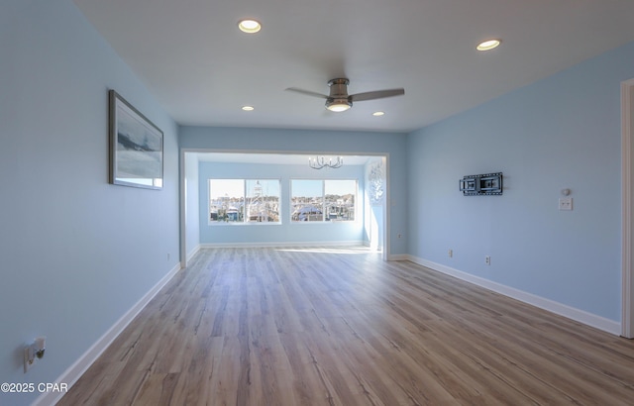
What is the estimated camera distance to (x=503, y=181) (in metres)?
4.13

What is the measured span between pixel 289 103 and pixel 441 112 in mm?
2342

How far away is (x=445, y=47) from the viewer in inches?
111

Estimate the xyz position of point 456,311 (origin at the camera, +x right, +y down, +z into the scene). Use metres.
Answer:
(1.50, 1.17, 3.49)

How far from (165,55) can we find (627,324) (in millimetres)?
4694

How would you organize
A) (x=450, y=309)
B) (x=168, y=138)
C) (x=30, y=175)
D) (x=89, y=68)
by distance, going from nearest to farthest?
1. (x=30, y=175)
2. (x=89, y=68)
3. (x=450, y=309)
4. (x=168, y=138)

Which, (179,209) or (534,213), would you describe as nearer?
(534,213)

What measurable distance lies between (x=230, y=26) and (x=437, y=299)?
3.58 m

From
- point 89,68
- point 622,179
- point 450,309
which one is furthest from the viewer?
point 450,309

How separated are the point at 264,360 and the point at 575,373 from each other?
2159mm

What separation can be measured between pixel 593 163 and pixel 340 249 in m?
5.91

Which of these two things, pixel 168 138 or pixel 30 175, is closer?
pixel 30 175

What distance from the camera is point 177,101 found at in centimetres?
426

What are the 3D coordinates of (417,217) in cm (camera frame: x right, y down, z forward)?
(192, 27, 619)

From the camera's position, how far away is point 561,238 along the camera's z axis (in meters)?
3.38

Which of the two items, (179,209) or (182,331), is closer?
(182,331)

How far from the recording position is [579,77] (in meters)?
3.19

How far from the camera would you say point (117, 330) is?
9.36 feet

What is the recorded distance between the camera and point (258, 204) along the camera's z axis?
8953 millimetres

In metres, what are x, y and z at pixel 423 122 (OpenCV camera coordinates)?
(1.83, -1.38, 5.56)

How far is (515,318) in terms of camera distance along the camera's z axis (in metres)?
3.27

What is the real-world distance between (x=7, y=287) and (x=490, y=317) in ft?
12.3

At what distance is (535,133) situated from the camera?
3676 millimetres
